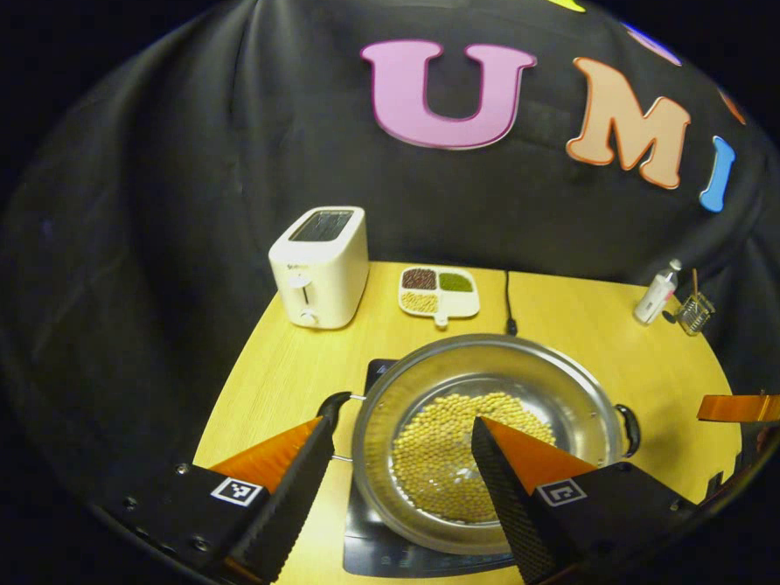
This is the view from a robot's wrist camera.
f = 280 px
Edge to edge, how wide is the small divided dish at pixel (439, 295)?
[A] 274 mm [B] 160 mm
[B] 160 mm

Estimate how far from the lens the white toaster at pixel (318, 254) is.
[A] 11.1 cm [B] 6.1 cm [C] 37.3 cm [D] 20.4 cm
[C] 37.3 cm

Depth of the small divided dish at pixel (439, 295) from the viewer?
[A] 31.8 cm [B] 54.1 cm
[B] 54.1 cm

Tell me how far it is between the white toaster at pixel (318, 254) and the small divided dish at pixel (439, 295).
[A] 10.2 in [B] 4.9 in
[A] 10.2 in

